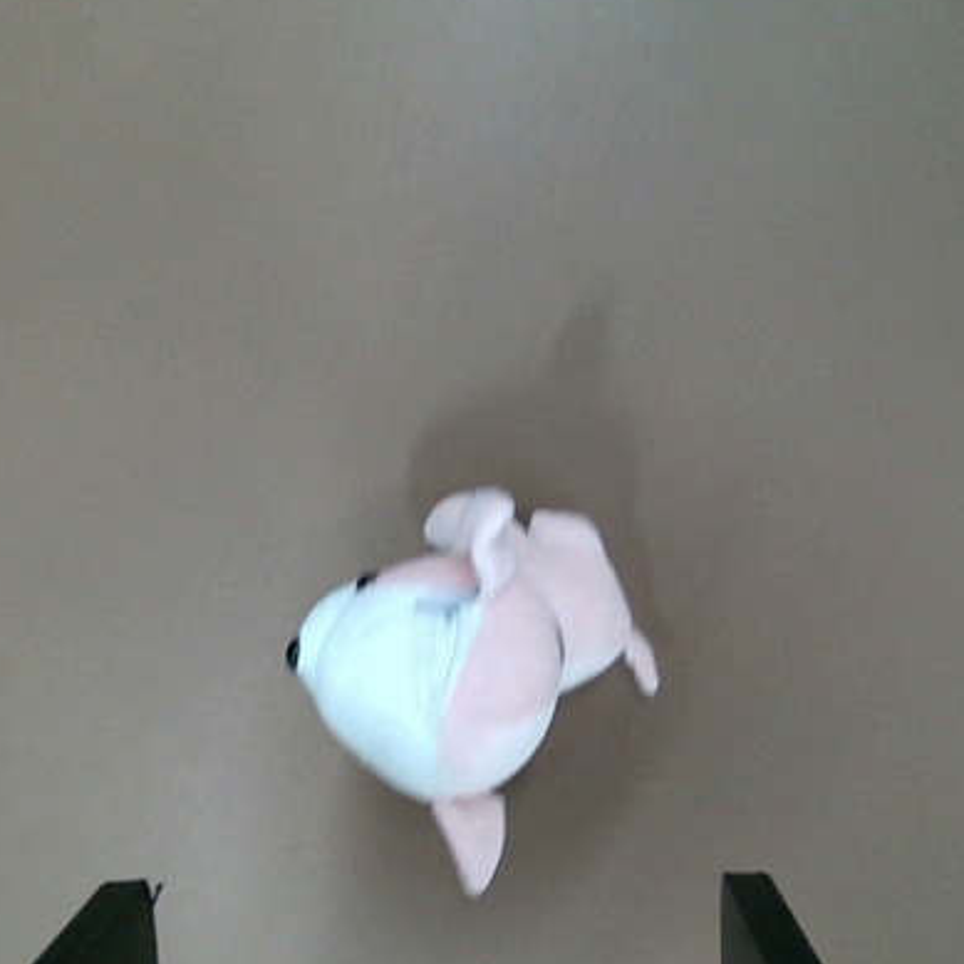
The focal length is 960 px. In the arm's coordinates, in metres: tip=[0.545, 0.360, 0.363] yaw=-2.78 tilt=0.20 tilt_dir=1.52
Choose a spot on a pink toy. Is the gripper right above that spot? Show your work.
Pink toy: at (437, 662)
Spot straight below the gripper: (513, 523)
Offset right in the picture ≈ -0.029 m
Offset up in the picture ≈ -0.048 m
Picture right, in the arm's axes = (cos(yaw), sin(yaw)) = (cos(-2.78), sin(-2.78)) = (-0.935, -0.354)
Picture up, in the arm's axes = (-sin(yaw), cos(yaw)) = (0.354, -0.935)
Move = offset right × picture right + offset up × picture up = -0.029 × (-0.935, -0.354) + (-0.048) × (0.354, -0.935) = (0.010, 0.055) m
Goal = tip + move = (0.545, 0.360) + (0.010, 0.055) = (0.555, 0.415) m
Distance to move = √(0.010² + 0.055²) = 0.056 m
Lined up (within 0.02 m)? 0.056 ≥ 0.02, so no
